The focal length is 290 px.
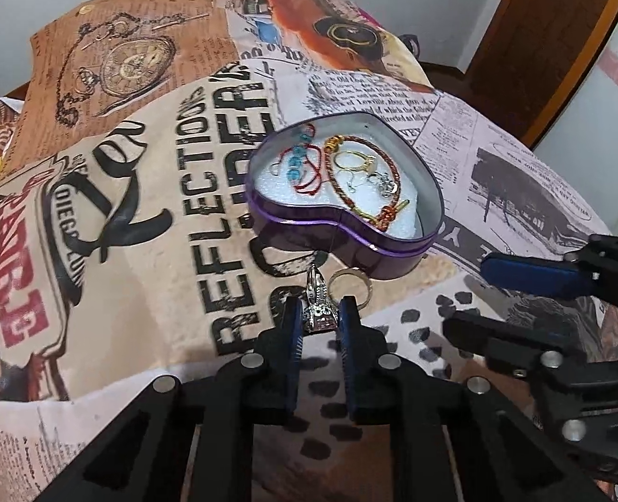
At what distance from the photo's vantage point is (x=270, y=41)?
39.1 centimetres

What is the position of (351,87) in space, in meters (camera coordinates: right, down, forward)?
(0.038, -0.149, 0.232)

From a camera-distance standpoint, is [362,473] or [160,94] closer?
[362,473]

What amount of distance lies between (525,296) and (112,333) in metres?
0.226

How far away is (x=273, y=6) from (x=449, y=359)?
701mm

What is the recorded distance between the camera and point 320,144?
0.511 ft

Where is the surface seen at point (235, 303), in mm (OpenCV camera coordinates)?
(-31, 23, 120)

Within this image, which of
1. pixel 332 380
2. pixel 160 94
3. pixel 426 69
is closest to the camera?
pixel 332 380

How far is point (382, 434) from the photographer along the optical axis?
94 millimetres

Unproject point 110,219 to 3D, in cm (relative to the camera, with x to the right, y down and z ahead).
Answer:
(-11.0, -1.5, 13.2)

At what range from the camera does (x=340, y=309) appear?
4.46 inches

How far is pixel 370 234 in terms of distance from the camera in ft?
0.404

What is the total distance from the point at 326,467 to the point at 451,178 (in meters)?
0.196

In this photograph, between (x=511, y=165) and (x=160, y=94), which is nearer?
(x=511, y=165)

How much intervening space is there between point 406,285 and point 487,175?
5.34 inches

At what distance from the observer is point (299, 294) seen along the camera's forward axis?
135mm

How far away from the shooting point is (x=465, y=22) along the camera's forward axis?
1.263 m

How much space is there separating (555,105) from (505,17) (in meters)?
1.064

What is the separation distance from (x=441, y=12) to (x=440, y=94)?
67.40 inches

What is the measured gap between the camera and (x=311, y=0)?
468 mm

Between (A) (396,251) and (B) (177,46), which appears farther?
(B) (177,46)

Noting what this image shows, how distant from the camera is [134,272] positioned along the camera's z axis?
4.63 inches

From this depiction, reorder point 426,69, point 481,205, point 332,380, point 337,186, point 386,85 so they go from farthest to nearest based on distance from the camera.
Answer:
1. point 426,69
2. point 386,85
3. point 481,205
4. point 337,186
5. point 332,380
